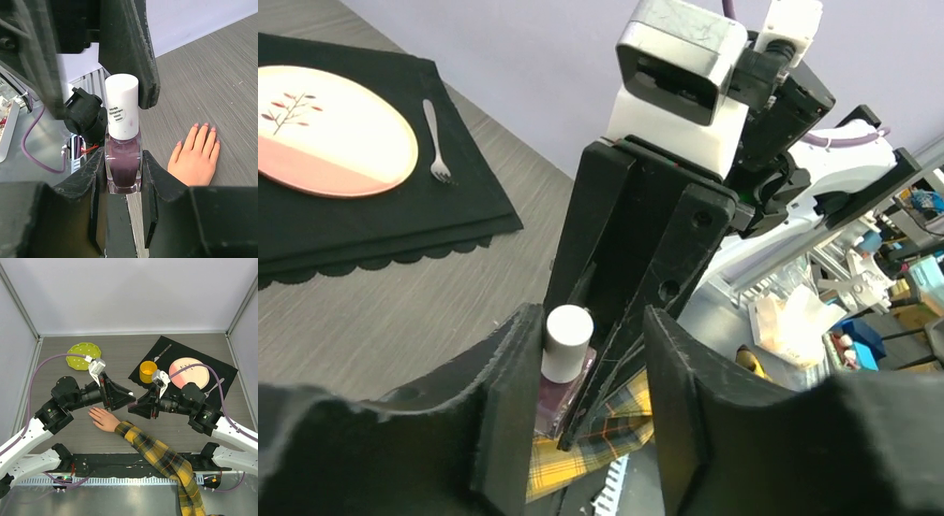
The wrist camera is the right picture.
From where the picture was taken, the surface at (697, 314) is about 30.1 inches away.
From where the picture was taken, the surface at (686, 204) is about 6.7 inches away.
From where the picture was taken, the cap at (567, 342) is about 5.4 inches away.
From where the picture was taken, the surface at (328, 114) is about 20.8 inches away.
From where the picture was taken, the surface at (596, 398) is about 7.0 inches away.
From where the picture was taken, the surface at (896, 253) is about 49.2 inches away.
